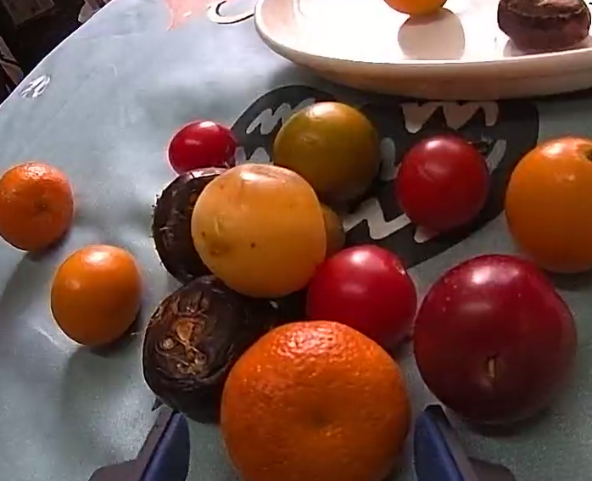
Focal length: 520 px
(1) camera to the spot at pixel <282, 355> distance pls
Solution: Approx. 11.1 centimetres.
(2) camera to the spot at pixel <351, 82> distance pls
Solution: Approx. 20.4 centimetres.
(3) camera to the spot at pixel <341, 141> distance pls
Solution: Approx. 17.3 centimetres.
